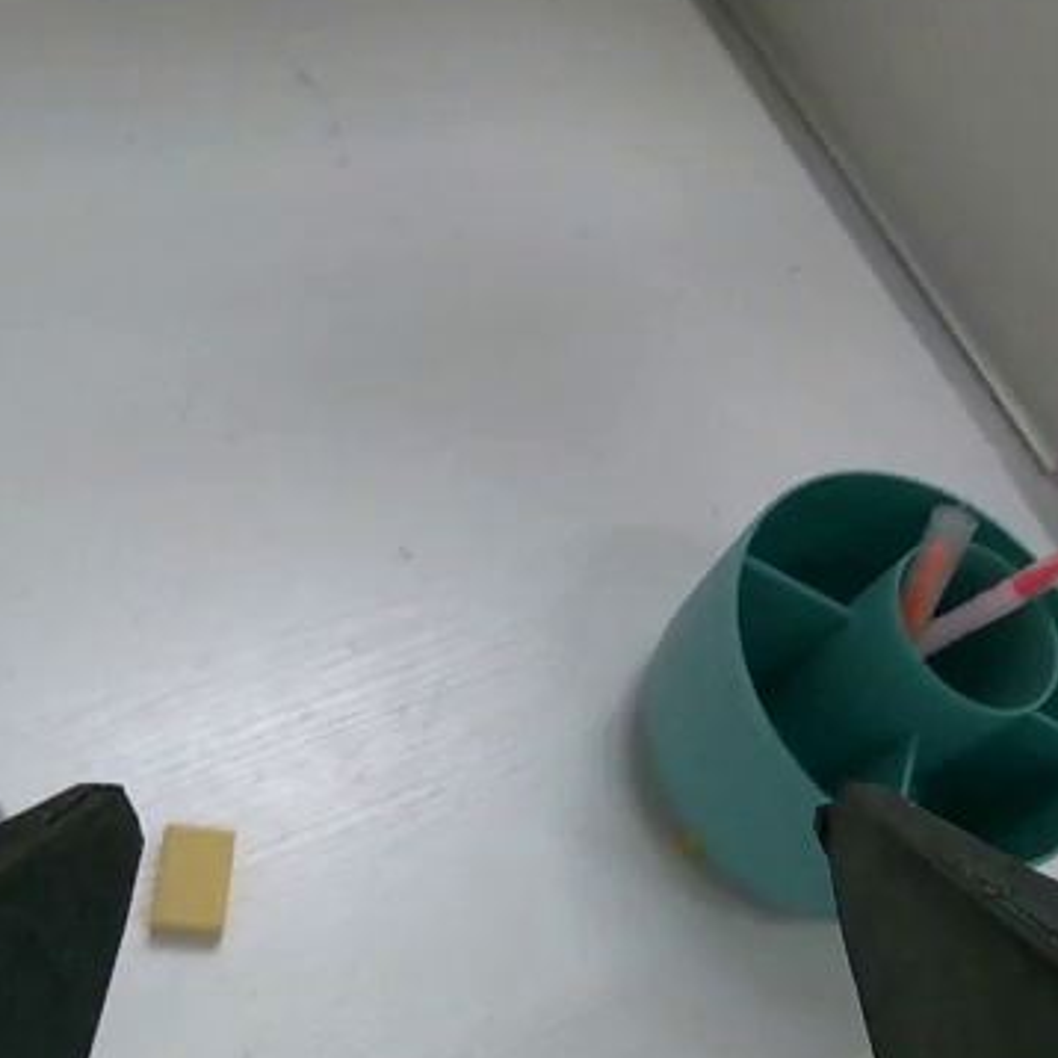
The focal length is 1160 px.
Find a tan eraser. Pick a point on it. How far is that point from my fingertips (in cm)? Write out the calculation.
Where the fingertips would meet: at (480, 808), depth ≈ 14.9 cm
Tan eraser: at (190, 882), depth ≈ 35.8 cm
Forward = object depth − fingertip depth = 35.8 − 14.9 = 20.9 cm
Right of the fingertips ≈ -9.8 cm
Down from the fingertips ≈ 4.6 cm
Straight-line distance = √(forward² + right² + down²) = √(20.9² + (-9.8)² + 4.6²) = 23.5 cm
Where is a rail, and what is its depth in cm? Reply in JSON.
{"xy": [991, 400], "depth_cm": 62.9}
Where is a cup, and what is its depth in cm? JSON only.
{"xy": [755, 752], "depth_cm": 35.9}
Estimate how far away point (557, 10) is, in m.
0.63
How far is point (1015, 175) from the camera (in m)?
0.62
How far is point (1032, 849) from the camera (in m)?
0.38
